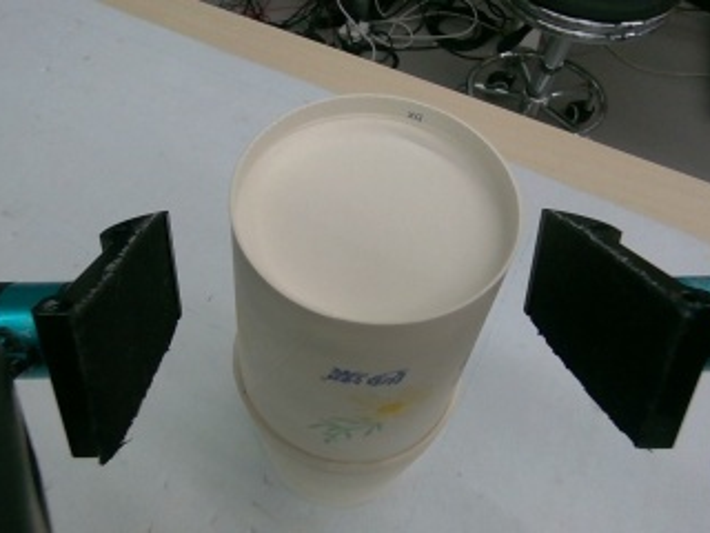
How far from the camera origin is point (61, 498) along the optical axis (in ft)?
0.701

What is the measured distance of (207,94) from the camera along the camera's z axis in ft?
1.198

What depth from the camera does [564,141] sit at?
1.237 feet

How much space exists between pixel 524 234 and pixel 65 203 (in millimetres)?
298

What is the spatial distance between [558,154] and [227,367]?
27.9 cm

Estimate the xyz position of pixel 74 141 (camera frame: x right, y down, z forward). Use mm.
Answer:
(-204, -91, 333)

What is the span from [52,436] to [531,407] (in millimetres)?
242

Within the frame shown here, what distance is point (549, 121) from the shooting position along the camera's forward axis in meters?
1.298

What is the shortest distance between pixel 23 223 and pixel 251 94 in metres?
0.186

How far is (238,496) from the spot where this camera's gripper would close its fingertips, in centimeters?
15.7

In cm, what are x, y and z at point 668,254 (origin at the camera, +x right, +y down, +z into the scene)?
(19.0, -0.7, 30.9)

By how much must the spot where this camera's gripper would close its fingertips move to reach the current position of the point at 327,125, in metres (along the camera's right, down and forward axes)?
(-0.007, -0.043, 0.012)

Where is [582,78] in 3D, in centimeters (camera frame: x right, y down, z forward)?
(60.8, -50.5, 134.5)

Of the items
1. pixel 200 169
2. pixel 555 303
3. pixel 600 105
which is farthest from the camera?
pixel 600 105

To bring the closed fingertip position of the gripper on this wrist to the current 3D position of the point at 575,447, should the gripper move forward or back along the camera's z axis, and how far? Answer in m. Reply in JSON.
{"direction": "forward", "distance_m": 0.132}

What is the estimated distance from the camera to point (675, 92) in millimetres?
1476

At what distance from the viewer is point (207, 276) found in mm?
281

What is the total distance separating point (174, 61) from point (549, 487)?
394mm

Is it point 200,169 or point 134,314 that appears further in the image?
point 200,169

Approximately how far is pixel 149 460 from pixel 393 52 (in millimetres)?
1456

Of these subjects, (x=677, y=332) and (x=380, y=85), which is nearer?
(x=677, y=332)

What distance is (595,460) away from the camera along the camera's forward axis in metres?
0.242

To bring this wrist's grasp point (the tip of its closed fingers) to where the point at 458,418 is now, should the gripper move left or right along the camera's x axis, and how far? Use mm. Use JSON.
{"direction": "right", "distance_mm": 52}

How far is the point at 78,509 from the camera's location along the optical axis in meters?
0.212

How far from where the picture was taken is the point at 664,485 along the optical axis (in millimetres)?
239

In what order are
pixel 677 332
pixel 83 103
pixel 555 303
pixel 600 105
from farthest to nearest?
pixel 600 105 > pixel 83 103 > pixel 555 303 > pixel 677 332
